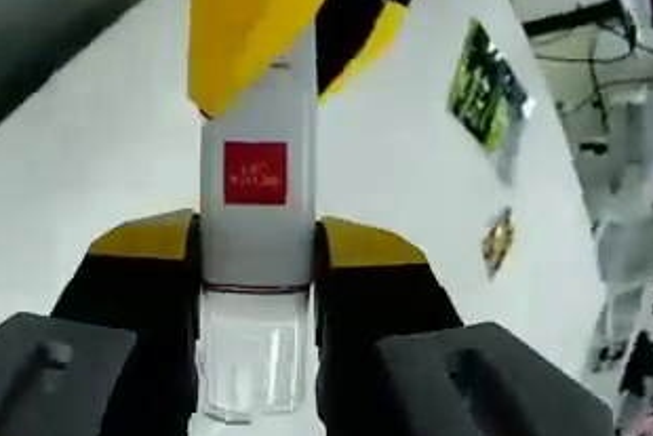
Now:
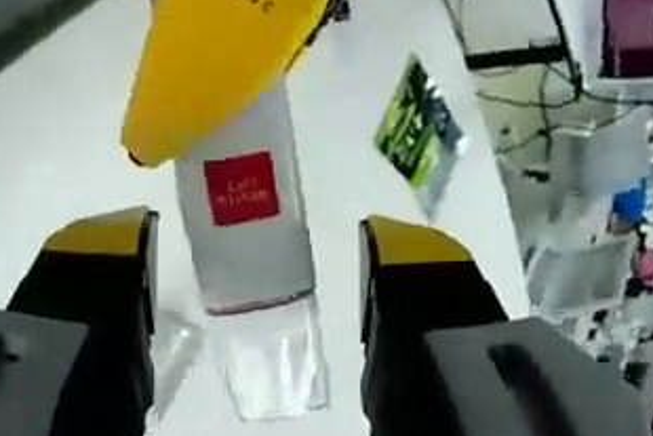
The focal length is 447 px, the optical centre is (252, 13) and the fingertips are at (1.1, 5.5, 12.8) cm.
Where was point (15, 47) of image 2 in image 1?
[73, 45]
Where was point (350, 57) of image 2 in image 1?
[416, 25]
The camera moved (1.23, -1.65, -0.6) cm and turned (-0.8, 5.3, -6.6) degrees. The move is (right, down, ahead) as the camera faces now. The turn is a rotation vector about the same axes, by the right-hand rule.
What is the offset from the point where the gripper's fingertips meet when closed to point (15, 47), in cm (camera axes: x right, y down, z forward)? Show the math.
In image 1: (73, 45)
Lens distortion: too large to triangulate
Depth: about 20.6 cm
Right of the camera: about -12.2 cm
Down from the camera: about 1.7 cm
From the fingertips = (right, down, depth) - fingertips = (-12.2, 1.7, 20.6) - (1.1, 5.5, 12.8) = (-13.3, -3.8, 7.8) cm
Between the fingers? no
